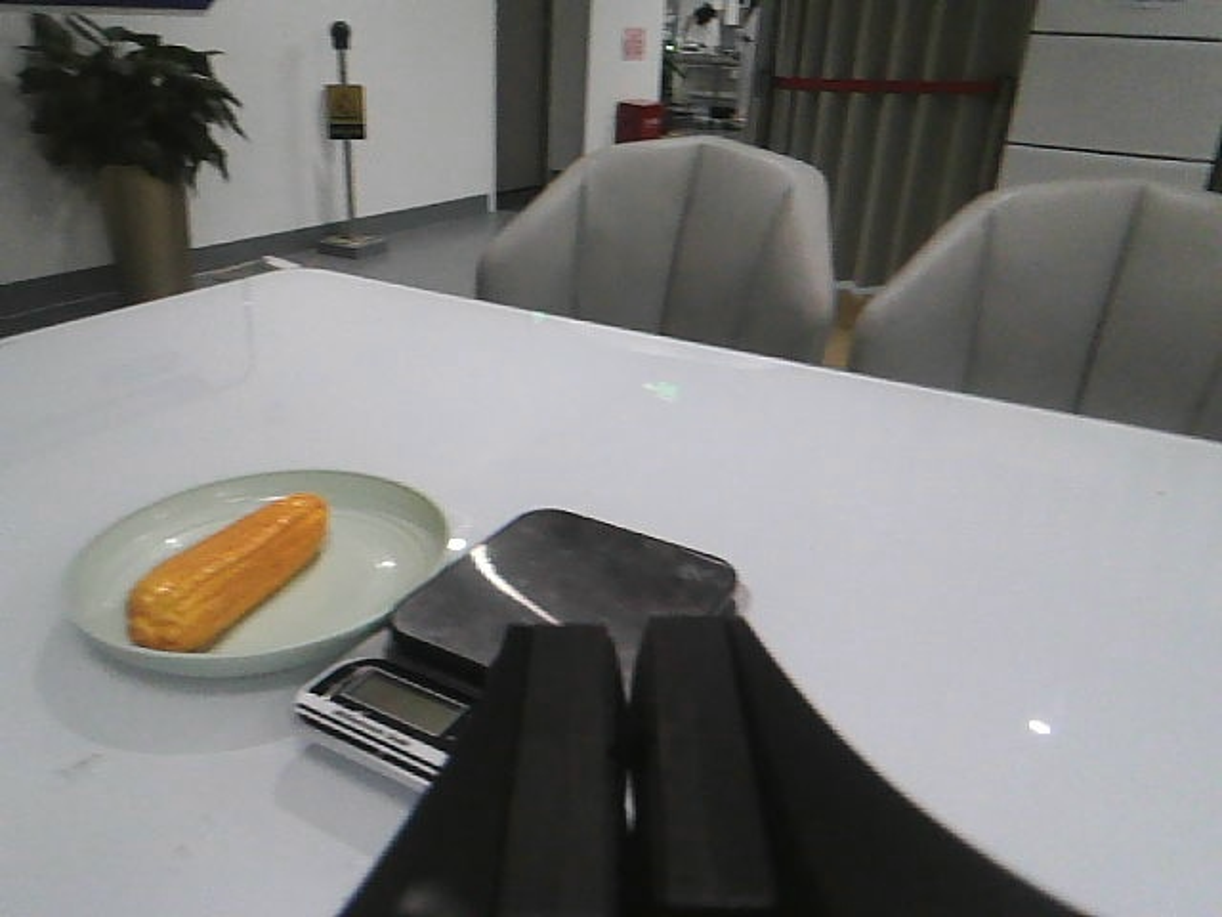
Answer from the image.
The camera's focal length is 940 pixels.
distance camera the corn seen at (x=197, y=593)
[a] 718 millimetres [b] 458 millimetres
[b] 458 millimetres
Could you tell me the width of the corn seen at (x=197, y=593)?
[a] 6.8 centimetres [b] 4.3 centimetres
[b] 4.3 centimetres
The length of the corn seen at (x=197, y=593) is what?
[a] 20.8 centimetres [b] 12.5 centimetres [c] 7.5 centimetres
[b] 12.5 centimetres
